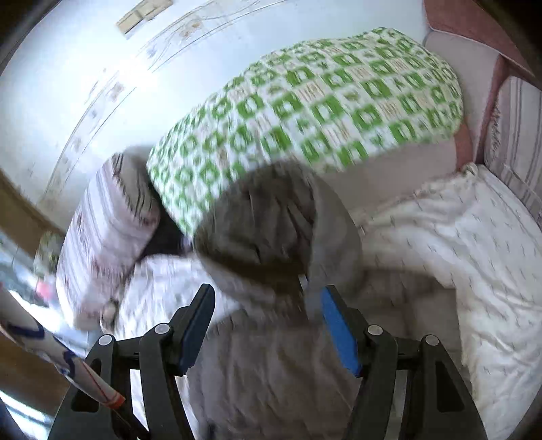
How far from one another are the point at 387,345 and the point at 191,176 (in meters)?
0.397

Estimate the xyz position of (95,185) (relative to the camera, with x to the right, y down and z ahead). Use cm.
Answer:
(-56.3, -15.6, 49.7)

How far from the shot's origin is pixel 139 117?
0.491 metres

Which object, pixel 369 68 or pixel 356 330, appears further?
pixel 369 68

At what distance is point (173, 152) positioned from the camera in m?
0.384

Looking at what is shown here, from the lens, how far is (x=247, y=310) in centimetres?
39.1

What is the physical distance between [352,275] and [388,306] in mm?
84

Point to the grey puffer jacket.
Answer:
(271, 365)

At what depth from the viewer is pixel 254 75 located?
28.7 cm

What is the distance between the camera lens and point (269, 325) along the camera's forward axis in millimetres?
357

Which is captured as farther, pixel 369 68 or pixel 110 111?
pixel 110 111

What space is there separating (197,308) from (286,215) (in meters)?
0.250

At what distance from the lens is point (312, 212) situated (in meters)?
0.310

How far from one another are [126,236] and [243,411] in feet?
1.662

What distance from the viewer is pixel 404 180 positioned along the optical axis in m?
0.364

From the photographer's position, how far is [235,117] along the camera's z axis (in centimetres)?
30.3

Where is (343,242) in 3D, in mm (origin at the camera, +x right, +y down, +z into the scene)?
(113, 14, 295)

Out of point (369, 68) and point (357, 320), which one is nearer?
point (357, 320)
